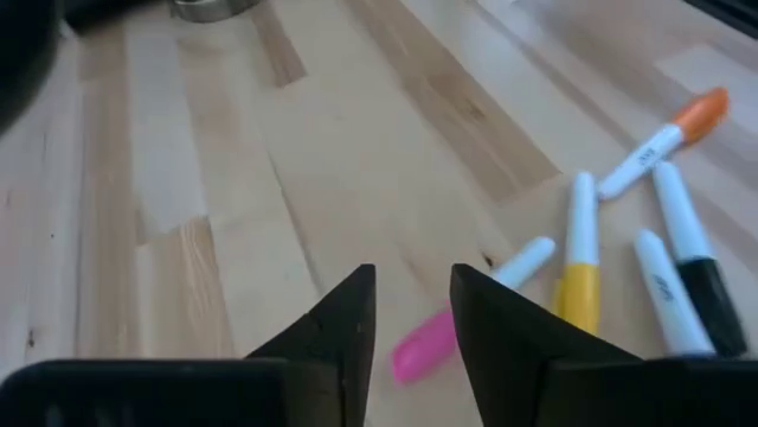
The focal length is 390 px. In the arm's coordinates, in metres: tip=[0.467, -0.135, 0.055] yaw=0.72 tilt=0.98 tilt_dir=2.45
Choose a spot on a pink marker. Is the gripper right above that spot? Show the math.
Pink marker: pixel (428, 345)
Where the gripper would land: (439, 339)
Offset right in the picture ≈ -0.005 m
Offset up in the picture ≈ -0.002 m
Picture right, in the arm's axes = (cos(yaw), sin(yaw)) = (cos(0.72), sin(0.72)) = (0.752, 0.659)
Picture up, in the arm's axes = (-sin(yaw), cos(yaw)) = (-0.659, 0.752)
Move = offset right · picture right + offset up · picture up = -0.005 · (0.752, 0.659) + (-0.002) · (-0.659, 0.752) = (-0.002, -0.005) m
Goal = tip + move = (0.467, -0.135) + (-0.002, -0.005) = (0.465, -0.140) m
Length of the move = √((-0.002)² + (-0.005)²) = 0.005 m
Lined up (within 0.02 m)? 0.005 < 0.02, so yes
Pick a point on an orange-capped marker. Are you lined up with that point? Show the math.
Orange-capped marker: pixel (699, 118)
Where the gripper would land: (439, 339)
Offset right in the picture ≈ 0.133 m
Offset up in the picture ≈ 0.095 m
Picture right, in the arm's axes = (cos(yaw), sin(yaw)) = (cos(0.72), sin(0.72)) = (0.752, 0.659)
Picture up, in the arm's axes = (-sin(yaw), cos(yaw)) = (-0.659, 0.752)
Move = offset right · picture right + offset up · picture up = 0.133 · (0.752, 0.659) + 0.095 · (-0.659, 0.752) = (0.037, 0.159) m
Goal = tip + move = (0.467, -0.135) + (0.037, 0.159) = (0.504, 0.024) m
Length of the move = √(0.037² + 0.159²) = 0.163 m
Lined up (within 0.02 m)? 0.163 ≥ 0.02, so no
